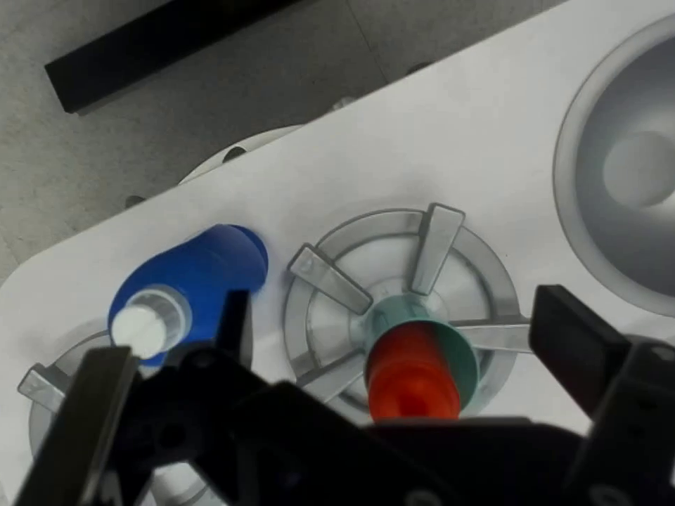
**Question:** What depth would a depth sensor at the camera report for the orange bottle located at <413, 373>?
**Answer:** Approximately 19.1 cm.

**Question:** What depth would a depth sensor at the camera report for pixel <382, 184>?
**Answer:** Approximately 29.0 cm.

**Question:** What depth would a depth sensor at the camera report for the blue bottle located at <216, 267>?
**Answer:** Approximately 21.8 cm.

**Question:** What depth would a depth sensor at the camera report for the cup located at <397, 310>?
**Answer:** Approximately 26.4 cm.

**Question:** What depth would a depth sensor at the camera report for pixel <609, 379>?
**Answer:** Approximately 12.7 cm.

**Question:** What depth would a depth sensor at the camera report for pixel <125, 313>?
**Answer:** Approximately 17.3 cm.

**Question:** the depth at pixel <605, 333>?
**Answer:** Approximately 13.2 cm.

